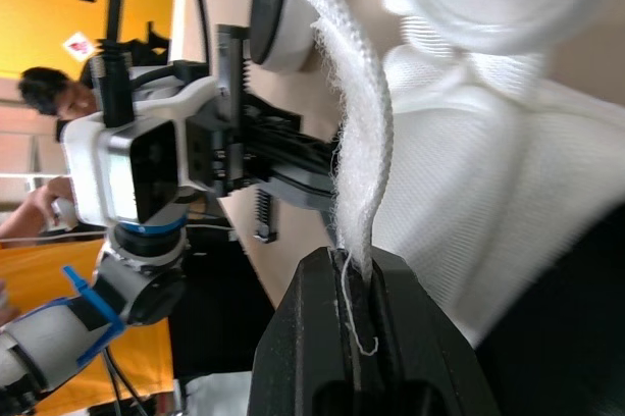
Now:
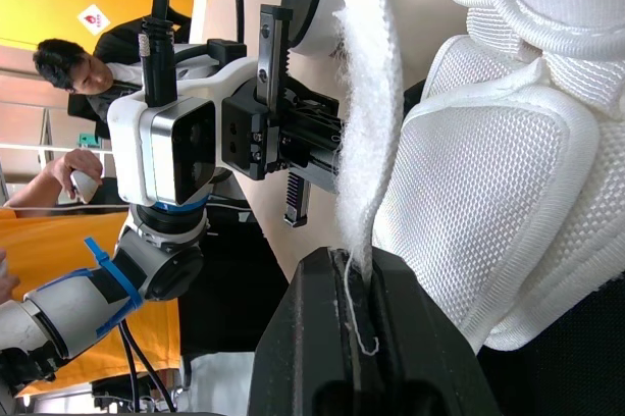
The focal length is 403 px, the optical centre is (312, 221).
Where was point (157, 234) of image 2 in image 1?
[136, 257]
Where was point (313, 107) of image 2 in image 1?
[276, 123]
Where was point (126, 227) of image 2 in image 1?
[105, 253]
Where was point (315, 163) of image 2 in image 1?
[278, 178]
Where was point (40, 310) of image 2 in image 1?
[17, 342]
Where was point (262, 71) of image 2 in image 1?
[223, 89]
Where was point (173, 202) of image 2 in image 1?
[137, 222]
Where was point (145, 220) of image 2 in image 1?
[123, 244]
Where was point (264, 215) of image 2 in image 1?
[245, 233]
